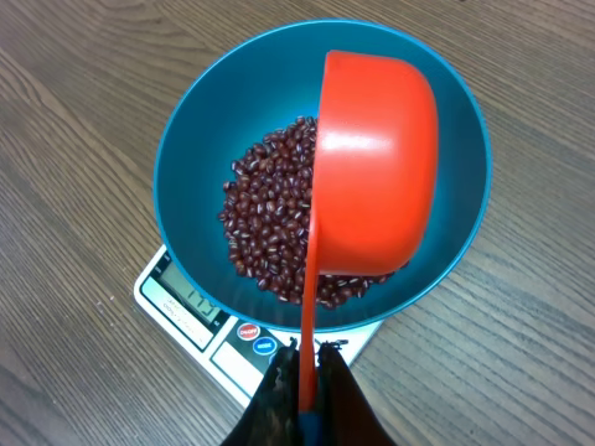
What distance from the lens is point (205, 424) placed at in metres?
0.271

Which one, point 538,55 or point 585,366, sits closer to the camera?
point 585,366

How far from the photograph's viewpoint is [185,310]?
27.9 centimetres

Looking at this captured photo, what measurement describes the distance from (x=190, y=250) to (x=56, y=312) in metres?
0.175

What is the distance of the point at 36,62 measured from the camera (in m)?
0.400

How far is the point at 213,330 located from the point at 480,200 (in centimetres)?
18.6

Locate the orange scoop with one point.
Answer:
(372, 161)

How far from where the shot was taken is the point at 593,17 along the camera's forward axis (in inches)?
11.96

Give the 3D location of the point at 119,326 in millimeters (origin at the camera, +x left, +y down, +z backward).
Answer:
(131, 76, -304)

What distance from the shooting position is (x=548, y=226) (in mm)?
264

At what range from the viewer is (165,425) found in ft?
0.906

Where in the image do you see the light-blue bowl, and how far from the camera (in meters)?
(186, 136), 0.231 meters

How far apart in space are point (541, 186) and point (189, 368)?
27.8cm

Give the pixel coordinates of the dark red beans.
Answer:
(267, 223)

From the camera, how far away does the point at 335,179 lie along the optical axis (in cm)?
9.9

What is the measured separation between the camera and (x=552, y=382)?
0.780 feet

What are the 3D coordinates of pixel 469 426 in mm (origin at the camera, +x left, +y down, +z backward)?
(-105, 125, -240)

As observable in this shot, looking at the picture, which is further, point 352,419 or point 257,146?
point 257,146

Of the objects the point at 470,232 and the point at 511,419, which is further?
the point at 511,419

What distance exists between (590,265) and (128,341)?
324 mm
